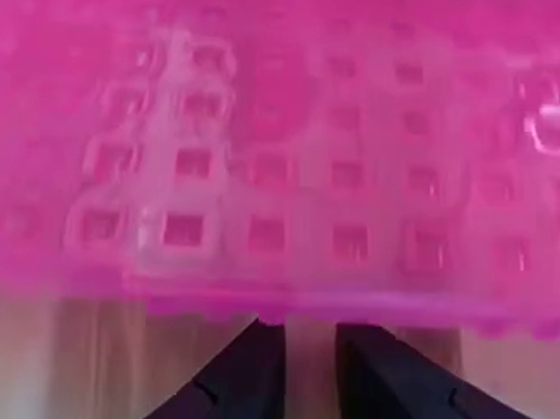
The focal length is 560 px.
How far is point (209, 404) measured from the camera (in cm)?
6.6

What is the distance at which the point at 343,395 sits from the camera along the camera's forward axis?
0.313 feet

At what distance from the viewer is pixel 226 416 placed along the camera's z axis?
0.06m

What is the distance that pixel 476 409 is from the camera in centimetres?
6.6

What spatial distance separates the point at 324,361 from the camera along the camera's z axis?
11.1 centimetres

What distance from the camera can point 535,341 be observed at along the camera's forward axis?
12.1cm

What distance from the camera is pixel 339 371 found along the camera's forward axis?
3.80 inches

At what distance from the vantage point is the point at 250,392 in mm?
70
